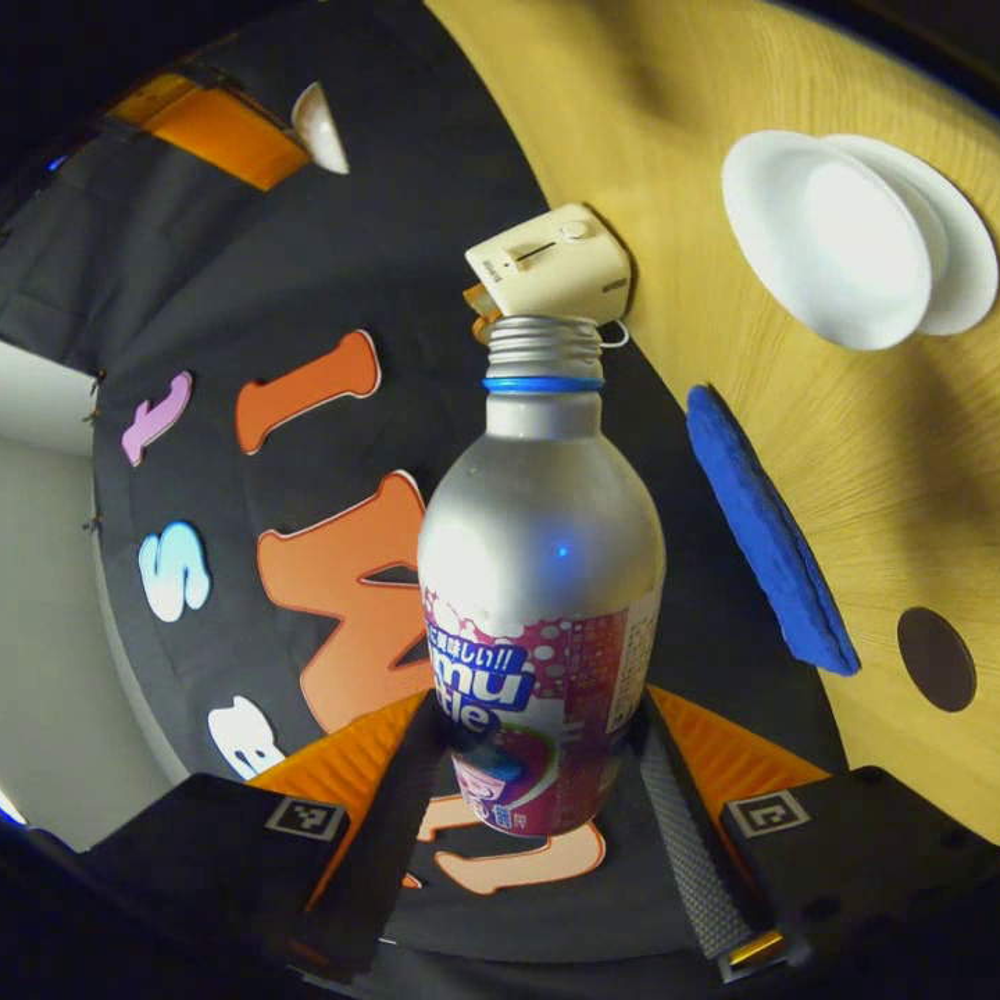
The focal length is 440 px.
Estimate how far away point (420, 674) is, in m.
0.52
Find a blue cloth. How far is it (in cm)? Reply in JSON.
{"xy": [754, 497], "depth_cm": 38.7}
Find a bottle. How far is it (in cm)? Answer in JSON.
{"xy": [538, 536], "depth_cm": 9.2}
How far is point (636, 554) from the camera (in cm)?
9.9
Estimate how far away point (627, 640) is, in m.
0.10
